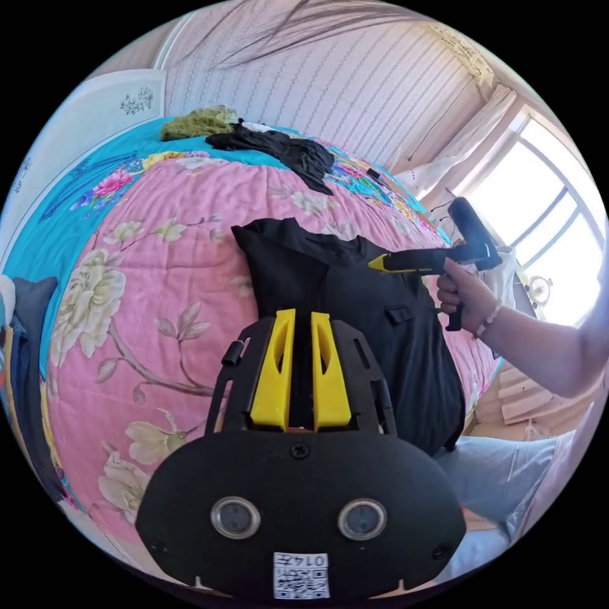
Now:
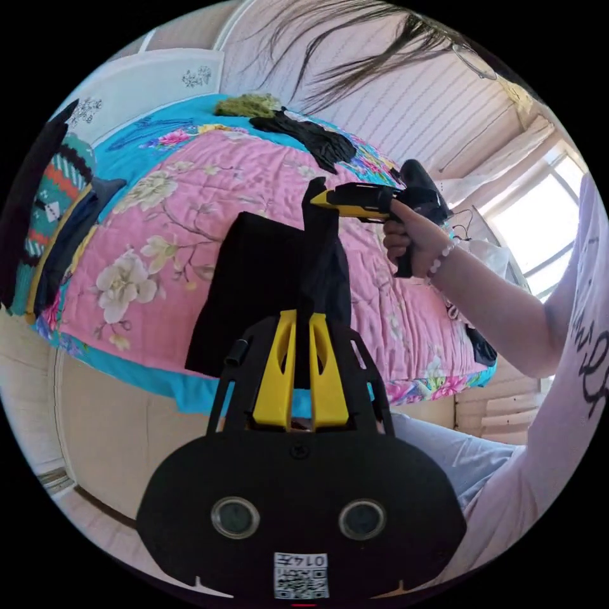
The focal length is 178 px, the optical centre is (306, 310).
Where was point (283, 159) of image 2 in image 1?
[268, 187]
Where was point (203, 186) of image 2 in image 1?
[167, 269]
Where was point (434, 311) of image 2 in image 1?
[465, 337]
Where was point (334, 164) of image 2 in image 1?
[323, 180]
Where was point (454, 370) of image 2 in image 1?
[486, 383]
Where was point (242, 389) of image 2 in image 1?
on the gripper
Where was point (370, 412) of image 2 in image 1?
on the gripper
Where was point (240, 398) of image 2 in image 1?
on the gripper
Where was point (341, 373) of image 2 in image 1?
on the gripper
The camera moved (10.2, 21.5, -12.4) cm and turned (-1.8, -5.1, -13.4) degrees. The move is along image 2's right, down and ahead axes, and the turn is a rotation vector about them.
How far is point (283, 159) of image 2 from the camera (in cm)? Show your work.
In image 1: (268, 187)
Lens distortion: too large to triangulate
Depth ≈ 54.0 cm
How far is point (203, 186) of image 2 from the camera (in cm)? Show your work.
In image 1: (167, 269)
Lens distortion: too large to triangulate
Depth ≈ 35.8 cm
